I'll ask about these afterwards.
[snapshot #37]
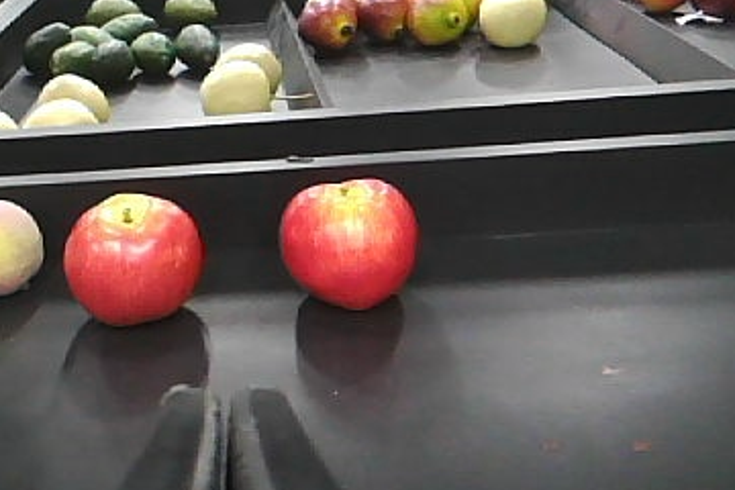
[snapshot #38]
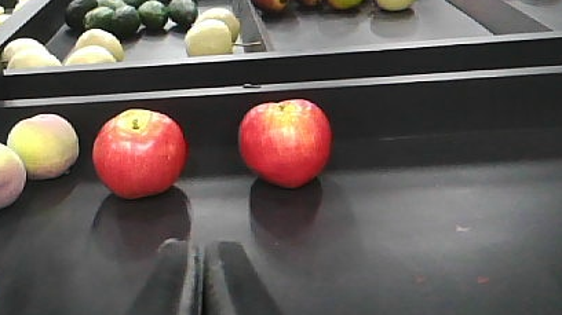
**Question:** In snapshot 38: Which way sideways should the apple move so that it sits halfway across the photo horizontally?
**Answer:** Right.

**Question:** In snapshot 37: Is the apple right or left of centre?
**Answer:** Left.

